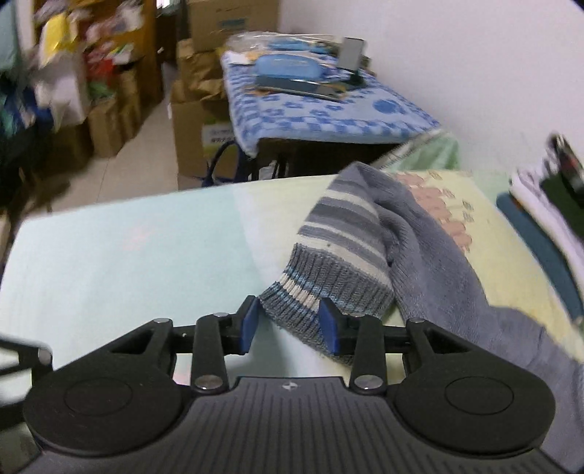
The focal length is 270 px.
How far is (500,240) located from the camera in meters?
0.256

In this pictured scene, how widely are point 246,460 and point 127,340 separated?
5.8cm

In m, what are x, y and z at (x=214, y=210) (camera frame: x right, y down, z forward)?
(-0.067, -0.024, 0.225)

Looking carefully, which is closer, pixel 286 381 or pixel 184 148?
pixel 286 381

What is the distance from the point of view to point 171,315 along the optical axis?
159mm

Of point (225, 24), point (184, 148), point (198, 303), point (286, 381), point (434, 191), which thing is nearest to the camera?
point (286, 381)

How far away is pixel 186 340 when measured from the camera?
0.085 meters

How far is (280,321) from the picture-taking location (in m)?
0.164

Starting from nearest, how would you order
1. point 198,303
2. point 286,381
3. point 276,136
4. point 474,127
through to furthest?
1. point 286,381
2. point 198,303
3. point 276,136
4. point 474,127

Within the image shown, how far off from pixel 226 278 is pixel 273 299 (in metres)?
0.039

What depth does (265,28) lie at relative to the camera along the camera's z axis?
34.09 inches

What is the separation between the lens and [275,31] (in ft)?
2.929

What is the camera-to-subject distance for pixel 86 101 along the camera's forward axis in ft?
3.712

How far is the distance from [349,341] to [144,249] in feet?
0.558

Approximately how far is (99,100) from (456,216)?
6.332 feet

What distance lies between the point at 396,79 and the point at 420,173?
1.833 ft

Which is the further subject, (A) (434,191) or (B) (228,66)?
(B) (228,66)

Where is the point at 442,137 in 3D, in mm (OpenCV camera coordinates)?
(311, -212, 473)

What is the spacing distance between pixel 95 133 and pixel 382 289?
5.951ft

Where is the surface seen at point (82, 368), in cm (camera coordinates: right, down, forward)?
(-5.5, 3.4, 4.9)

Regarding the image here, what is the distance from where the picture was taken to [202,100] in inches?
39.57

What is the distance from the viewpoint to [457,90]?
49.8 centimetres

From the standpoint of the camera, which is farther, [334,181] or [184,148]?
[184,148]
